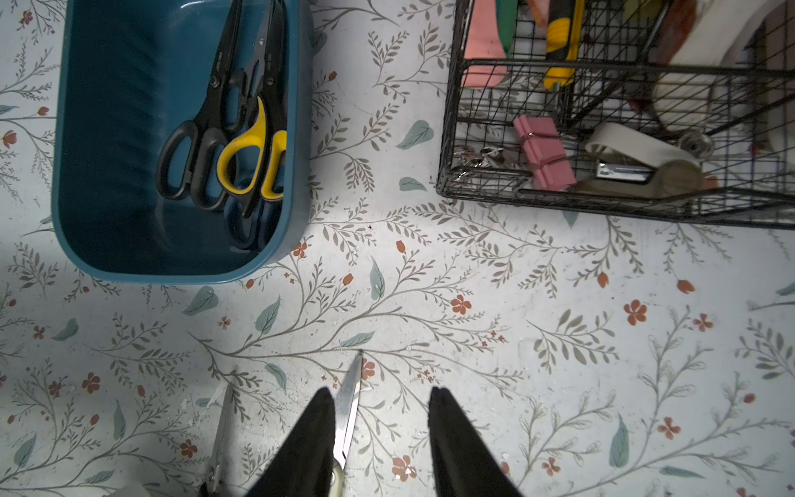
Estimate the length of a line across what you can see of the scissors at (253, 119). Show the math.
True span ≈ 16.5 cm
Opposite edges: (247, 218), (260, 23)
Span in the image = √((260 − 247)² + (218 − 23)²) = 195 px
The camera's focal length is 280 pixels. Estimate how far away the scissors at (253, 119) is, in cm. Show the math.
Distance from the camera = focal length × true span / span in the image = 280 × 16.5 / 195 = 23.7 cm
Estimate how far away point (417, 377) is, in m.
0.225
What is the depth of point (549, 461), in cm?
21.3
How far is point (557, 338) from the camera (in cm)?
21.7
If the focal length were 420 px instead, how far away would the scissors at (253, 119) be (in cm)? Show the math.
Distance from the camera = focal length × true span / span in the image = 420 × 16.5 / 195 = 35.5 cm
